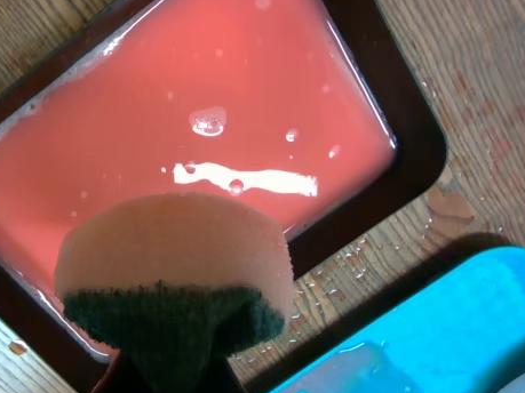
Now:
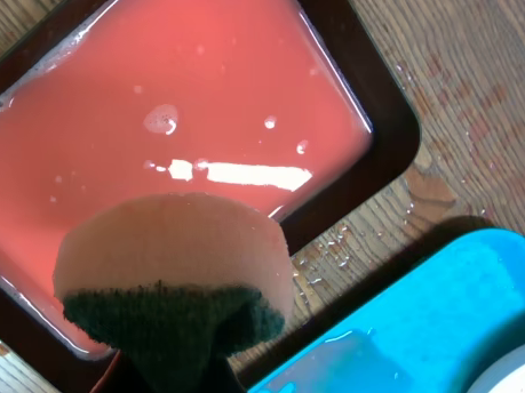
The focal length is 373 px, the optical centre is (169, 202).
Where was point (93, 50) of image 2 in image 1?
[126, 57]
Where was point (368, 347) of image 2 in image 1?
[382, 359]
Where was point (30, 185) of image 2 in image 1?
[56, 187]
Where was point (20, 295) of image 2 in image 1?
[39, 294]
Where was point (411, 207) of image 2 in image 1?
[429, 222]
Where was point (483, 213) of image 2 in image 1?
[500, 230]
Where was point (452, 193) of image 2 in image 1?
[471, 210]
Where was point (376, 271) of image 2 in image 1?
[392, 284]
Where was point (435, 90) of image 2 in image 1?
[459, 108]
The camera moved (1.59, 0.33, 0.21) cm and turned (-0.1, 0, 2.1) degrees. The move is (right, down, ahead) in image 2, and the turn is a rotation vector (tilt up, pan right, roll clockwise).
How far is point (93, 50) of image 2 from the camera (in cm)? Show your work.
Match in image 1: (126, 57)
Lens distortion: small
Corrected for the turn = (126, 57) rotated by (0.1, 0, -2.1) degrees = (121, 58)
Disparity in x = 121 - 93 = 28 px
Pixels from centre = 121 - 169 = -48 px
Depth = (focal length * move right - pixels from centre * move ahead) / disparity = (373 * 1.59 - (-48) * 0.21) / 28 = (593.07 - (-10.08)) / 28 = 603.15 / 28 = 21.5 cm
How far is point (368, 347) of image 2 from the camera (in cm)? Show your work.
Match in image 1: (382, 359)
Lens distortion: small
Corrected for the turn = (382, 359) rotated by (0.1, 0, -2.1) degrees = (387, 350)
Disparity in x = 387 - 368 = 19 px
Pixels from centre = 387 - 169 = 218 px
Depth = (focal length * move right - pixels from centre * move ahead) / disparity = (373 * 1.59 - 218 * 0.21) / 19 = (593.07 - 45.78) / 19 = 547.29 / 19 = 28.8 cm
